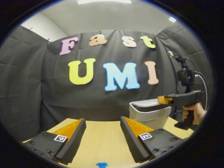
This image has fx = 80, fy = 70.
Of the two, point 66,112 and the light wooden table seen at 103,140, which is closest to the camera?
The light wooden table seen at 103,140
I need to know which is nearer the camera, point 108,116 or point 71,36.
Point 108,116
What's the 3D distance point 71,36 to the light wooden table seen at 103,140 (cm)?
166.0 cm
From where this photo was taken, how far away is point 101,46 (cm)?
92.5 cm
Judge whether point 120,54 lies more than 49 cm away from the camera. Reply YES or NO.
YES
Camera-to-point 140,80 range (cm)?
87.4 cm
